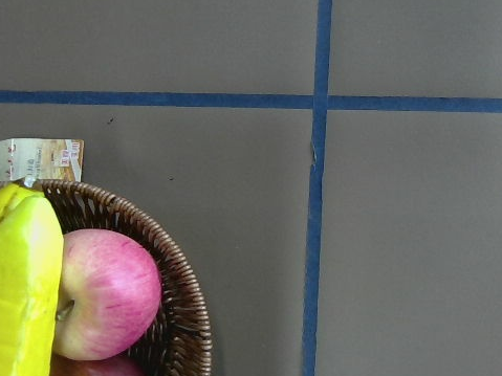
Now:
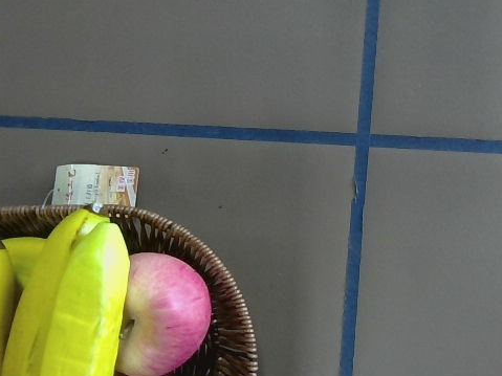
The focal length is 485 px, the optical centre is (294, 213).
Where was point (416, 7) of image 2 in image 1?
out of view
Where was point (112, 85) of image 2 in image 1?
[51, 52]
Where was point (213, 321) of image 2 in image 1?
[167, 299]
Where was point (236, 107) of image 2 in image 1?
[184, 71]
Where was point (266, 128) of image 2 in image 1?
[217, 93]
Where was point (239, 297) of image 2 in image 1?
[189, 273]
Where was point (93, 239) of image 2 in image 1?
[19, 214]
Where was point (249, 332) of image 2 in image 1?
[201, 309]
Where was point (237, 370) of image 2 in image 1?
[191, 349]
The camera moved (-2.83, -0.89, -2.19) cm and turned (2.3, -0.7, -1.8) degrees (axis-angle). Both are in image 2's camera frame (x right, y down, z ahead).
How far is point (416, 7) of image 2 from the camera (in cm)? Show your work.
Same point in image 1: out of view, so can't triangulate
Depth ≈ 37.8 cm
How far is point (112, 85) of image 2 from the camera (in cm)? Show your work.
Same point in image 1: (51, 52)
Lens distortion: small
Without the rotation = (51, 52) rotated by (-2.3, 0.7, 1.8) degrees = (66, 67)
Parallax in x = 66 - 112 = -46 px
Pixels from centre = 66 - 294 = -228 px
Depth = (focal length · move right - pixels from centre · move ahead) / parallax = (485 · (-2.83) - (-228) · (-2.19)) / (-46) = (-1372.55 - 499.32) / (-46) = -1871.87 / (-46) = 40.7 cm
